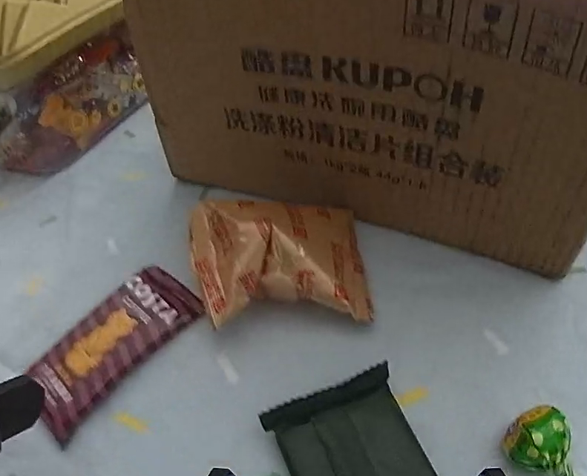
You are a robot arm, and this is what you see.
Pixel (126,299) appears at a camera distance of 20.8 cm.
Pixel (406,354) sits 18.0 cm from the camera.
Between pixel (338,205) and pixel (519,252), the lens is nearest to pixel (519,252).
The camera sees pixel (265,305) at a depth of 20.5 cm.
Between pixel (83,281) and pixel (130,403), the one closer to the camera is pixel (130,403).
